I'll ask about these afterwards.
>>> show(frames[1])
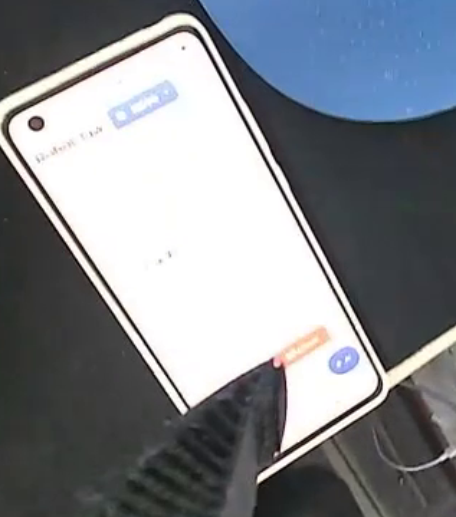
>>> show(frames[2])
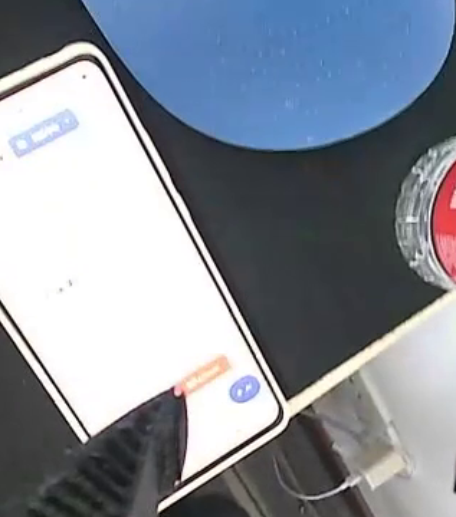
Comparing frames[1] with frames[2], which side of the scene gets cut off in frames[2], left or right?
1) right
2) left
2
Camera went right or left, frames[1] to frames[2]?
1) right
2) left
1
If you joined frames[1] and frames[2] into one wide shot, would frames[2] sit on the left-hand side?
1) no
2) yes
1
